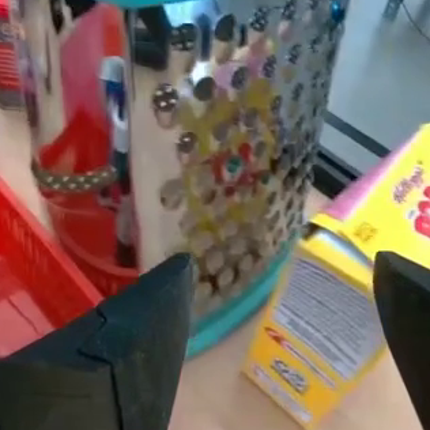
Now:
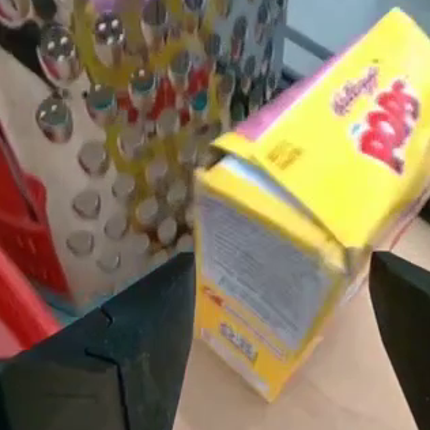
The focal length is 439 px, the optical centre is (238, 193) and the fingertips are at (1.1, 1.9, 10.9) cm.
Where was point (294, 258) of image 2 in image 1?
[363, 305]
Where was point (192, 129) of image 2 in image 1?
[259, 199]
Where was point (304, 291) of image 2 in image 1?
[367, 331]
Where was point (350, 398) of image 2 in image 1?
[377, 428]
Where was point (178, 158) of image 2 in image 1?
[244, 220]
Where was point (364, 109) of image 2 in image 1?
[415, 199]
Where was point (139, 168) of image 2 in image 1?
[216, 228]
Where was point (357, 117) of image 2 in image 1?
[411, 205]
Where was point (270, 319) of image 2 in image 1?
[328, 354]
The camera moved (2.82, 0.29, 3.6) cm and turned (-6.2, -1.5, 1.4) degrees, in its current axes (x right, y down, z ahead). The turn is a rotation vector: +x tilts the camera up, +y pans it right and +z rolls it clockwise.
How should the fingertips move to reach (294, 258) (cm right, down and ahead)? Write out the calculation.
Same point in image 1: (363, 305)
Lens distortion: small
Corrected for the turn = (363, 305) rotated by (6.2, 1.5, -1.4) degrees = (375, 253)
Parallax in x = 375 - 294 = 81 px
Pixels from centre = 375 - 238 = 137 px
Depth = (focal length × move right - pixels from centre × move ahead) / parallax = (439 × 2.82 - 137 × 3.6) / 81 = (1237.98 - 493.2) / 81 = 744.78 / 81 = 9.2 cm
Right of the camera = (x - centre x) × depth / focal length = (294 - 238) × 9.2 / 439 = 1.2 cm
Down from the camera = (y - centre y) × depth / focal length = (258 - 193) × 9.2 / 439 = 1.4 cm
From the fingertips = (right, down, depth) - fingertips = (1.2, 1.4, 9.2) - (1.1, 1.9, 10.9) = (0.1, -0.5, -1.7) cm
Between the fingers? maybe
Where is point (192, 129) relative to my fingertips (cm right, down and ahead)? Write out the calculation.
Same point in image 1: (259, 199)
Lens distortion: small
Corrected for the turn = (259, 199) rotated by (6.2, 1.5, -1.4) degrees = (270, 151)
Parallax in x = 270 - 192 = 78 px
Pixels from centre = 270 - 238 = 32 px
Depth = (focal length × move right - pixels from centre × move ahead) / parallax = (439 × 2.82 - 32 × 3.6) / 78 = (1237.98 - 115.2) / 78 = 1122.78 / 78 = 14.4 cm
Right of the camera = (x - centre x) × depth / focal length = (192 - 238) × 14.4 / 439 = -1.5 cm
Down from the camera = (y - centre y) × depth / focal length = (129 - 193) × 14.4 / 439 = -2.1 cm
From the fingertips = (right, down, depth) - fingertips = (-1.5, -2.1, 14.4) - (1.1, 1.9, 10.9) = (-2.6, -4.0, 3.5) cm
Between the fingers? no
